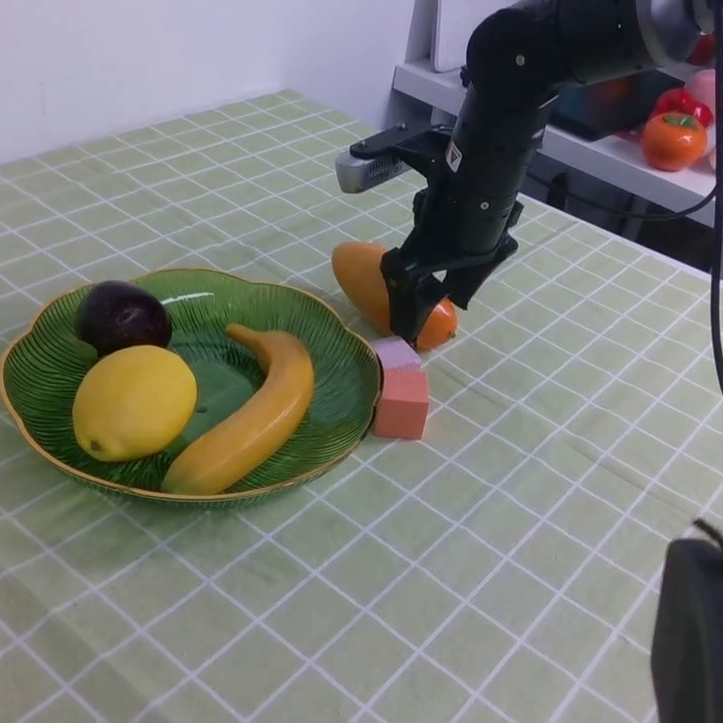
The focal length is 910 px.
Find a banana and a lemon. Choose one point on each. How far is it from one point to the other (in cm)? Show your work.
Banana: at (230, 450), depth ≈ 55.2 cm
Lemon: at (136, 395), depth ≈ 55.1 cm
Gap across the image ≈ 6.6 cm
Depth gap = 55.2 - 55.1 = 0.1 cm
Distance = √(gap across the image² + depth gap²) = √(6.6² + 0.1²) = 6.6 cm
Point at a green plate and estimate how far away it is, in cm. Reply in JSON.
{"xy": [212, 299], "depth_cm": 68.2}
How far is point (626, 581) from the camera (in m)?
0.596
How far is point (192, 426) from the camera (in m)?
0.608
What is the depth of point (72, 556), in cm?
53.1
